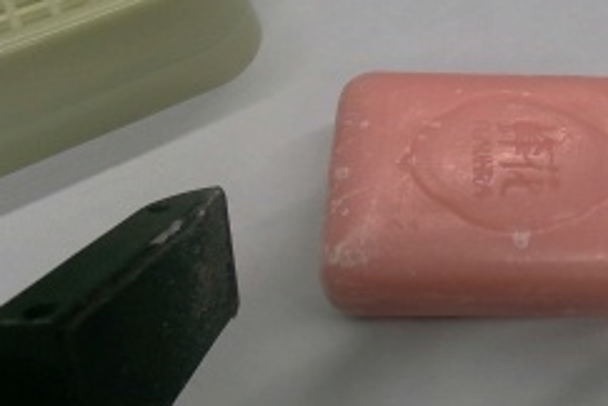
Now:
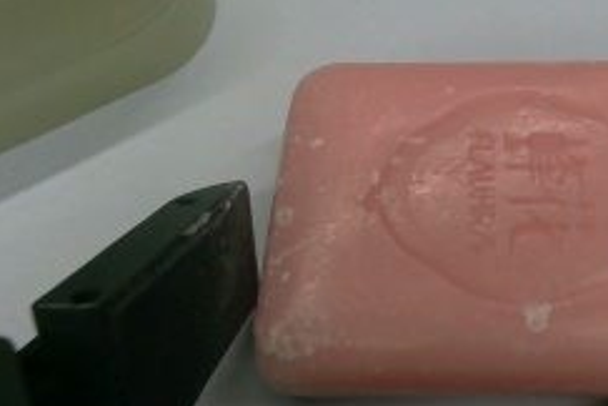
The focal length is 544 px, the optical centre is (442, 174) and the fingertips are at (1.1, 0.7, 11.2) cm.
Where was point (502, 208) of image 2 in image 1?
[497, 169]
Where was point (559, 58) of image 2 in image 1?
[534, 77]
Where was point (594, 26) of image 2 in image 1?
[561, 54]
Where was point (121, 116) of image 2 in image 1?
[186, 114]
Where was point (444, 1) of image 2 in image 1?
[446, 32]
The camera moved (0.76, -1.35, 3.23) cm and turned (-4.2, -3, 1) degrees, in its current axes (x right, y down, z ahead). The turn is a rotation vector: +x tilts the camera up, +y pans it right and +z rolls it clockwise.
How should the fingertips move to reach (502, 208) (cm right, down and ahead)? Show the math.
Same point in image 1: (497, 169)
Lens distortion: small
Without the rotation = (497, 169) rotated by (4.2, 3, -1) degrees = (526, 128)
Shift in y = 128 - 208 = -80 px
Pixels from centre = 128 - 174 = -46 px
Depth = (focal length × move down - pixels from centre × move ahead) / shift = (544 × (-1.35) - (-46) × 3.23) / (-80) = (-734.4 - (-148.58)) / (-80) = -585.82 / (-80) = 7.3 cm
Right of the camera = (x - centre x) × depth / focal length = (502 - 442) × 7.3 / 544 = 0.8 cm
Down from the camera = (y - centre y) × depth / focal length = (208 - 174) × 7.3 / 544 = 0.5 cm
Offset = (right, down, depth) - fingertips = (0.8, 0.5, 7.3) - (1.1, 0.7, 11.2) = (-0.3, -0.2, -3.9) cm
Between the fingers? maybe
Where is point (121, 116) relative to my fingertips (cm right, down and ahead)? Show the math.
Same point in image 1: (186, 114)
Lens distortion: small
Without the rotation = (186, 114) rotated by (4.2, 3, -1) degrees = (216, 79)
Shift in x = 216 - 121 = 95 px
Pixels from centre = 216 - 442 = -226 px
Depth = (focal length × move right - pixels from centre × move ahead) / shift = (544 × 0.76 - (-226) × 3.23) / 95 = (413.44 - (-729.98)) / 95 = 1143.42 / 95 = 12.0 cm
Right of the camera = (x - centre x) × depth / focal length = (121 - 442) × 12.0 / 544 = -7.1 cm
Down from the camera = (y - centre y) × depth / focal length = (116 - 174) × 12.0 / 544 = -1.3 cm
Offset = (right, down, depth) - fingertips = (-7.1, -1.3, 12.0) - (1.1, 0.7, 11.2) = (-8.2, -2.0, 0.8) cm
Between the fingers? no
